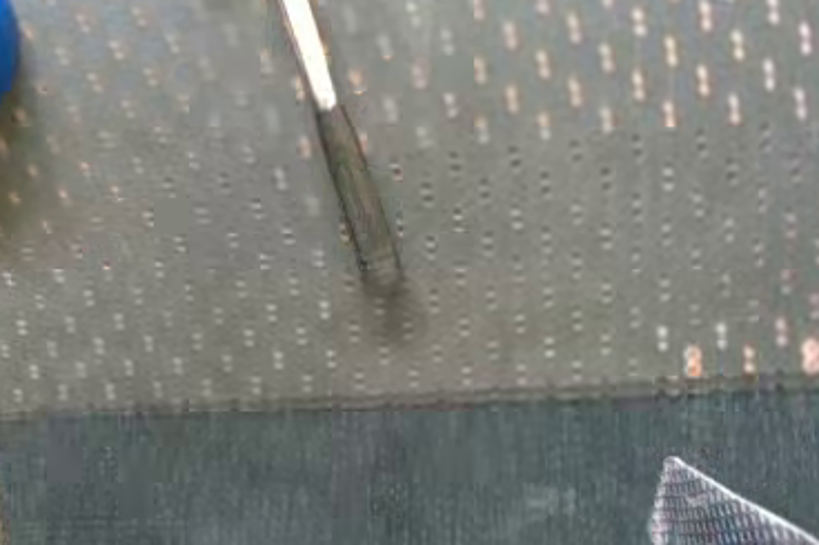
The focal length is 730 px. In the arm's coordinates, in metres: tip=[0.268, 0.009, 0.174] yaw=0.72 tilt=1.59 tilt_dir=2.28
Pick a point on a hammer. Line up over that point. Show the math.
Hammer: pixel (312, 43)
Where the gripper would land: below the image
Gap right in the image ≈ -0.009 m
Gap up in the image ≈ 0.231 m
Image right, in the arm's axes = (cos(yaw), sin(yaw)) = (cos(0.72), sin(0.72)) = (0.752, 0.659)
Image up, in the arm's axes = (-sin(yaw), cos(yaw)) = (-0.659, 0.752)
Move = gap right × image right + gap up × image up = -0.009 × (0.752, 0.659) + 0.231 × (-0.659, 0.752) = (-0.159, 0.168) m
Target = tip + move = (0.268, 0.009) + (-0.159, 0.168) = (0.109, 0.177) m
Length of the move = √((-0.159)² + 0.168²) = 0.231 m
Already lined up (within 0.02 m)? 0.231 ≥ 0.02, so no
